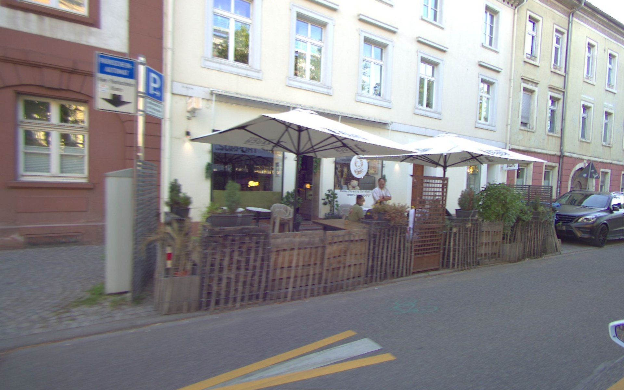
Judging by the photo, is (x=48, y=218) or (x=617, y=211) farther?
(x=617, y=211)

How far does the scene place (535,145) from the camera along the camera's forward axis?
1678 cm

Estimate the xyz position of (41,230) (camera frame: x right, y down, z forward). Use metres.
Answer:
(-5.57, 0.65, 6.53)

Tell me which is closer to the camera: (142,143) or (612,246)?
(142,143)

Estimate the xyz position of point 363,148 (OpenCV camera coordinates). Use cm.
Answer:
(108, -104, 707)

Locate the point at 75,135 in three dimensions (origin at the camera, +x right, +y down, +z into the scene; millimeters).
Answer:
(-5469, -1366, 7317)

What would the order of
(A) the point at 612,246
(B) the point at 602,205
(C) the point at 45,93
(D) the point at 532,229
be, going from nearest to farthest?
(C) the point at 45,93
(D) the point at 532,229
(A) the point at 612,246
(B) the point at 602,205

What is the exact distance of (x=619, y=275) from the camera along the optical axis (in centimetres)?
618

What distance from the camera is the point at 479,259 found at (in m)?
7.12

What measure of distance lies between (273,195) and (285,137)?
2165 millimetres

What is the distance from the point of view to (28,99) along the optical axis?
6.85 meters

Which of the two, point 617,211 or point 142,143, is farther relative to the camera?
point 617,211

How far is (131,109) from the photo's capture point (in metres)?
4.45

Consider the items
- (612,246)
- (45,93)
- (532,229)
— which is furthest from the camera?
(612,246)

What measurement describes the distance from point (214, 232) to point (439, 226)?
4.47 metres

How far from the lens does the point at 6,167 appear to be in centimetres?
625

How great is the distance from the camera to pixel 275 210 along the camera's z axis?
896cm

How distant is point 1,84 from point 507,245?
11130 mm

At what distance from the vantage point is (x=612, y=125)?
2062 centimetres

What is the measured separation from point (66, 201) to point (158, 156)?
6.62 feet

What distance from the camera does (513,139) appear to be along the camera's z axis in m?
15.9

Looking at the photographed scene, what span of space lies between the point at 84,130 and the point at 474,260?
8.96m

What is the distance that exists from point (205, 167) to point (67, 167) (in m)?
2.88
